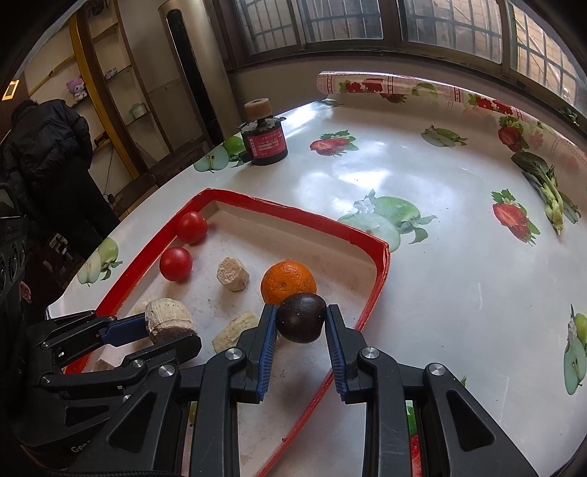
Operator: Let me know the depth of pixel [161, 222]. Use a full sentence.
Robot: From the lens, pixel [161, 222] is about 263 millimeters away.
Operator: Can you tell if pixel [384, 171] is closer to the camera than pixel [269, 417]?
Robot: no
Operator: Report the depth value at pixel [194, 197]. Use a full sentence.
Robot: Pixel [194, 197] lies at roughly 225 millimeters from the camera.
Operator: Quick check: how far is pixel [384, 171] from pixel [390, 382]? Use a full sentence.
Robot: Pixel [384, 171] and pixel [390, 382] sit about 242 millimeters from each other.
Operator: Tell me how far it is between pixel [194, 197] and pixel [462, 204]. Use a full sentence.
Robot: A straight line from pixel [194, 197] to pixel [462, 204] would be 291 millimeters long.
